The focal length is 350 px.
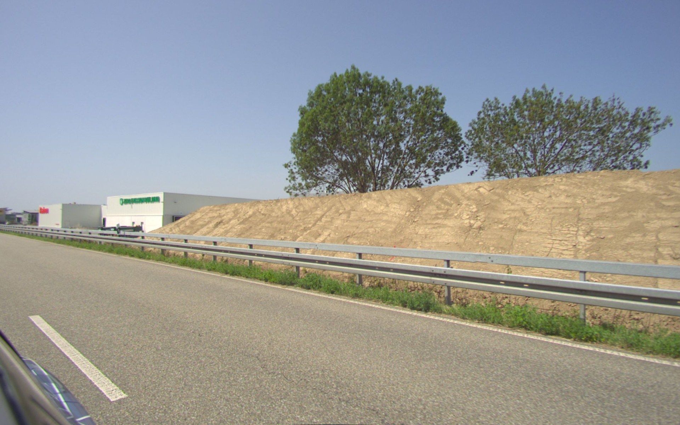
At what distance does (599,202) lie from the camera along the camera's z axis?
26.6 ft

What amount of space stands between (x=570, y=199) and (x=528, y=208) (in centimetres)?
93

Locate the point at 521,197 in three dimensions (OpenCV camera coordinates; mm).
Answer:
(5010, -375, 9505)

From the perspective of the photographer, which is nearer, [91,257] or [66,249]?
[91,257]

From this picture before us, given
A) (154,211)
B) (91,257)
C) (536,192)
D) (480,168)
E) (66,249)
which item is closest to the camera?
(536,192)

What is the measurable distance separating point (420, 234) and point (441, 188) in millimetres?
2551

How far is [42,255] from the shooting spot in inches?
602

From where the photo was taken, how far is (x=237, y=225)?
16.5m

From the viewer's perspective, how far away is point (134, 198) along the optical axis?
233ft

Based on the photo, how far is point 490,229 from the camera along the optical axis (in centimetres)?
880

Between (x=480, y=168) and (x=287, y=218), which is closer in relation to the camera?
(x=287, y=218)

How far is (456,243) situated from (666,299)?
4667 mm

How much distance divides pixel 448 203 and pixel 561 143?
12.3 m

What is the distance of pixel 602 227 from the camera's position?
7.44 m

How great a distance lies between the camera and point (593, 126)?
715 inches

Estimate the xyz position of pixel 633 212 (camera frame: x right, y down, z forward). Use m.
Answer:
(6.31, 0.03, 7.47)

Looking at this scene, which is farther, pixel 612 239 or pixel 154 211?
pixel 154 211

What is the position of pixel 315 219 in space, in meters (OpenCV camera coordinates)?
(-0.73, 0.29, 13.52)

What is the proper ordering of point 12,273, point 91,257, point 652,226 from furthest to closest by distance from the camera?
point 91,257
point 12,273
point 652,226

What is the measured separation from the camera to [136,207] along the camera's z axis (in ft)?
230

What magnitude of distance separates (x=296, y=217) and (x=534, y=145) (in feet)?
53.9

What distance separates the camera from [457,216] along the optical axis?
9.83m

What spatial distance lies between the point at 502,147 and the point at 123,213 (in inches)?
2980
